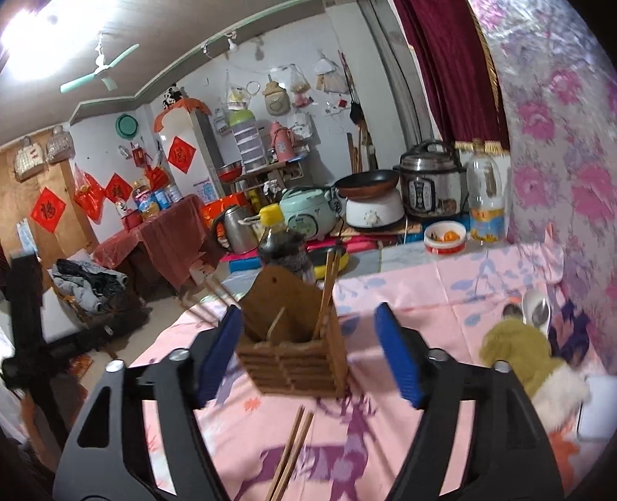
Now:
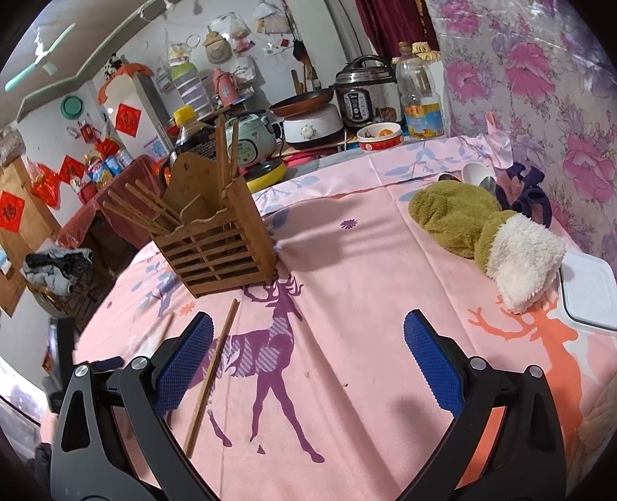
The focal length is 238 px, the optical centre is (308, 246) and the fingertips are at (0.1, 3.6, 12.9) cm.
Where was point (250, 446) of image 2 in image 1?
out of view
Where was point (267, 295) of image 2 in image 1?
[341, 411]
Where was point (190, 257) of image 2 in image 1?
[268, 367]
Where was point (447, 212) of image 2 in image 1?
[510, 356]
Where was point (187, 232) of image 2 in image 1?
[273, 351]
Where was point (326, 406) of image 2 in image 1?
out of view
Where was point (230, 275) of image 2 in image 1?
[306, 388]
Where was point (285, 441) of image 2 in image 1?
out of view
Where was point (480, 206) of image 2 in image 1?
[535, 353]
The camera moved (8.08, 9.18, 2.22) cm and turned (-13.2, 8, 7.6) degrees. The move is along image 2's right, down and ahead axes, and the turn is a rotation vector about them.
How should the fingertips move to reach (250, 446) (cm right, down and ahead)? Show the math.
In image 1: out of view, so can't triangulate
Depth by eye ≈ 14.4 cm
Right of the camera ≈ -4.9 cm
Down from the camera ≈ 17.0 cm
Offset = (right, down, depth) - fingertips = (-4.9, 17.0, 14.4) - (0.1, 3.6, 12.9) = (-5.0, 13.4, 1.5) cm
Between the fingers? no
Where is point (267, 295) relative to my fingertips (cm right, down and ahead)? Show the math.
In image 1: (341, 411)
Lens distortion: too large to triangulate
Depth by eye ≈ 29.4 cm
Right of the camera ≈ -5.2 cm
Down from the camera ≈ 6.2 cm
Offset = (right, down, depth) - fingertips = (-5.2, 6.2, 29.4) - (0.1, 3.6, 12.9) = (-5.3, 2.6, 16.5) cm
Between the fingers? no
